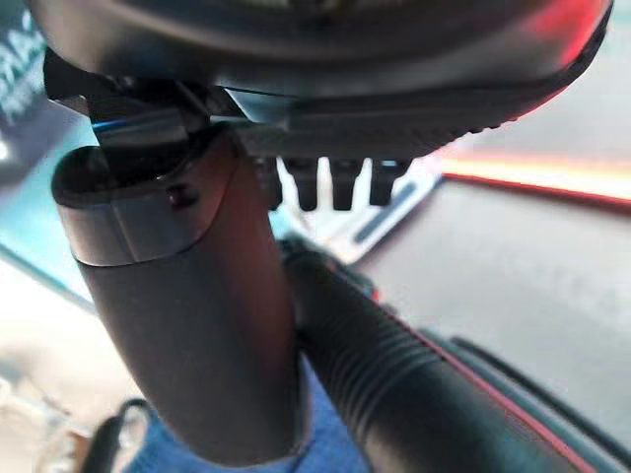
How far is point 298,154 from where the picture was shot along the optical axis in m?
0.081

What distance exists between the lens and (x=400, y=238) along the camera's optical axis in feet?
2.991

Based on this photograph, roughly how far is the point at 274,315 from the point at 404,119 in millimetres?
52

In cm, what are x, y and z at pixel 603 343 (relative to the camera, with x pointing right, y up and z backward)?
(39.4, -13.2, -39.9)

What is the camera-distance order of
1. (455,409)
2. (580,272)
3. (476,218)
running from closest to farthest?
(455,409)
(580,272)
(476,218)

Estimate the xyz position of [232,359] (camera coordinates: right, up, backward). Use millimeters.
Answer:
(-18, -25, -65)

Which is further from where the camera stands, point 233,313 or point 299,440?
point 299,440

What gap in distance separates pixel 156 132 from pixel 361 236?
32.69 inches

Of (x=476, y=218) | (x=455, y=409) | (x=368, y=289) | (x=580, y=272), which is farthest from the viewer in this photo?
(x=476, y=218)

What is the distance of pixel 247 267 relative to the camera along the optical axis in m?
0.061

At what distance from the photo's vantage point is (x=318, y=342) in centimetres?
6.9

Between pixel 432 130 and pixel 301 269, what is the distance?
0.048m

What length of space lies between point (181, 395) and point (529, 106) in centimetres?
9.6

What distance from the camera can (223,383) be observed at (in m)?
0.067

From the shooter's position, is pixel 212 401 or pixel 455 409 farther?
pixel 212 401

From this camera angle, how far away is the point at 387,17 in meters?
0.041

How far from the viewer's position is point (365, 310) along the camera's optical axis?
0.067 metres

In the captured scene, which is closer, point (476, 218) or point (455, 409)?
point (455, 409)

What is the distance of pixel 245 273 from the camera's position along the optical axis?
0.061 metres

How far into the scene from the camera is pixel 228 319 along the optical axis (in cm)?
6.1

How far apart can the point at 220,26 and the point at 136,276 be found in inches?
1.69

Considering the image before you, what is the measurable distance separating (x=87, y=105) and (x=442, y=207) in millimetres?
900

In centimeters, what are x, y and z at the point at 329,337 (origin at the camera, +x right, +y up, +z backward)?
(0.3, -2.0, -6.6)
